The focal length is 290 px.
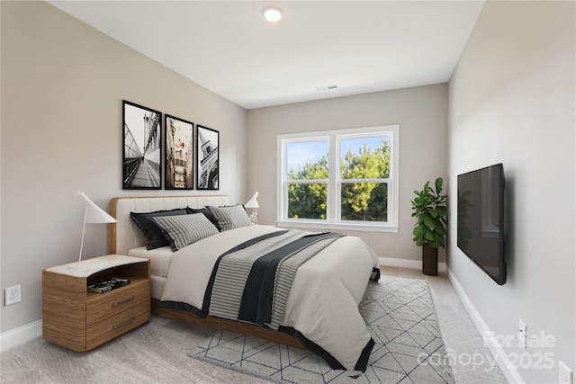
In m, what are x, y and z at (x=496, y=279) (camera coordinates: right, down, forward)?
(1.33, 0.56, 1.83)

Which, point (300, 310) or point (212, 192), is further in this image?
point (212, 192)

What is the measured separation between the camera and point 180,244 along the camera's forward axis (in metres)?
2.75

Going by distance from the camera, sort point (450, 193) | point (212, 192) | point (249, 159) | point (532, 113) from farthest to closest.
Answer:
point (249, 159) > point (212, 192) > point (450, 193) > point (532, 113)

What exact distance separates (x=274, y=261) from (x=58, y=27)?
2702 mm

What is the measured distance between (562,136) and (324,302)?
155 centimetres

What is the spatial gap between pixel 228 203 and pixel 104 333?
2832 mm

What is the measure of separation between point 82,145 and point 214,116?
7.06ft

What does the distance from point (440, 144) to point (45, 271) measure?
4.74 meters

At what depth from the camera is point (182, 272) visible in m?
2.47

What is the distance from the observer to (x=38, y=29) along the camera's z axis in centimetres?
232

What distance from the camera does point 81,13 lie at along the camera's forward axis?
2516mm

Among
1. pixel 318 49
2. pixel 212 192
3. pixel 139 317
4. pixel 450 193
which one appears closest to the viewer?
pixel 139 317

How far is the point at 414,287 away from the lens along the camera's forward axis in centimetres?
346

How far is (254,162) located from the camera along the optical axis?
5.43 meters

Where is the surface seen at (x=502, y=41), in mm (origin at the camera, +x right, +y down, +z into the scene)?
(1501, -1051, 2008)

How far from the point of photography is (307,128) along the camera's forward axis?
16.4ft

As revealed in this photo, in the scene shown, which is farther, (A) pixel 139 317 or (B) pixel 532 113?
(A) pixel 139 317

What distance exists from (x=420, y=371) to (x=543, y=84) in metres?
1.81

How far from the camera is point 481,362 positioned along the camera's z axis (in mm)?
1970

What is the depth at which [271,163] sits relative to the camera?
209 inches

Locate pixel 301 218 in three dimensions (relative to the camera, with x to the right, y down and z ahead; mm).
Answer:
(252, 472, 5191)

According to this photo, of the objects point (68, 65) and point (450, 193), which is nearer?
point (68, 65)
